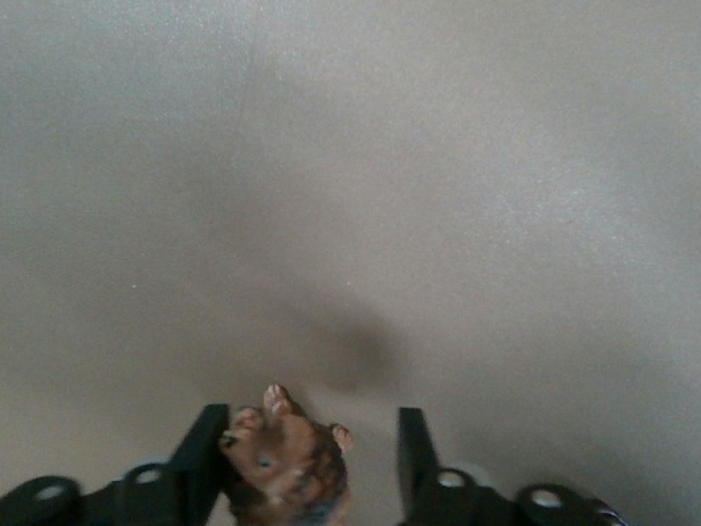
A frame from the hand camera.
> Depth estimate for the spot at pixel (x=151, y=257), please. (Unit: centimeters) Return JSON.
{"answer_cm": 19.0}
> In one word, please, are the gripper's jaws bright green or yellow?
Black
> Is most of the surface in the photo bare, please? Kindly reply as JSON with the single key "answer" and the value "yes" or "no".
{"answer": "yes"}
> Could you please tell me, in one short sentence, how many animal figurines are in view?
There is one animal figurine in view.
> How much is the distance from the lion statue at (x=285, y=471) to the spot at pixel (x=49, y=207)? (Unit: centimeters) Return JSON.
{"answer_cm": 13.3}
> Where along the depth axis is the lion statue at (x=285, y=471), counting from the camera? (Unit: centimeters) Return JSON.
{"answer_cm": 13.8}
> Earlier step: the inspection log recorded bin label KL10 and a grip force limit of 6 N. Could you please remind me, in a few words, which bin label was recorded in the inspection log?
Bin label KL10
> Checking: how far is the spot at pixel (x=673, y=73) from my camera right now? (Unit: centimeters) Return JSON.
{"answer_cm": 17.2}
